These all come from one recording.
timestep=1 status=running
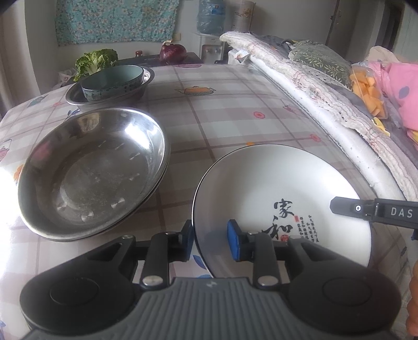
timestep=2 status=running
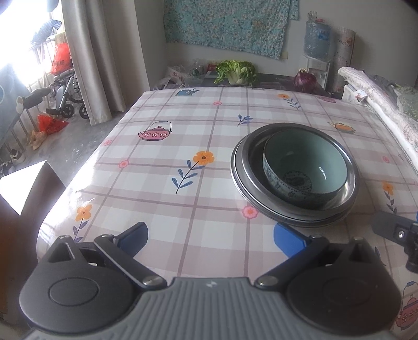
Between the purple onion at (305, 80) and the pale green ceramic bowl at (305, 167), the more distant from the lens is the purple onion.
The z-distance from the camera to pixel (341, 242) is twenty-one centimetres.
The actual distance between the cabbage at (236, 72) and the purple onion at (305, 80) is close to twenty-seven centimetres.
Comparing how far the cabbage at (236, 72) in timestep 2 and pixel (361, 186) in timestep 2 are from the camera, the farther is the cabbage at (236, 72) in timestep 2.
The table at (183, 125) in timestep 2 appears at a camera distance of forty-two centimetres.
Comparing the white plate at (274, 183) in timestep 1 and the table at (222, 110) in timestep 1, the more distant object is the table.
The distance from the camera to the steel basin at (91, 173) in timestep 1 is twenty-one centimetres.
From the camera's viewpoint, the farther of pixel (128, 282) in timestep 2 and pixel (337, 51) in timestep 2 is pixel (337, 51) in timestep 2.
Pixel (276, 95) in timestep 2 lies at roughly fifty-one centimetres from the camera.
